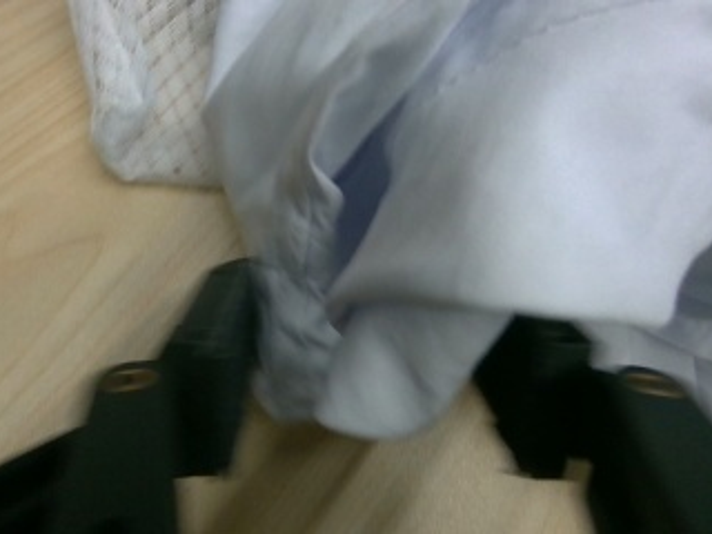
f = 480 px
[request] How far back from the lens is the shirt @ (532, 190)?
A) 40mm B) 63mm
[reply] B)
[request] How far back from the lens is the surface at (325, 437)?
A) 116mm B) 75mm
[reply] A)
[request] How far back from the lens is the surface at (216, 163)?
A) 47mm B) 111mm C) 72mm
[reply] B)
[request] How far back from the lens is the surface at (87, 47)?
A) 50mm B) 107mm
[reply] B)
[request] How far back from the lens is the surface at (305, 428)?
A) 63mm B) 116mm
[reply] B)
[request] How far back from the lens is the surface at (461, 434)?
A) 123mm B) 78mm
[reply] A)
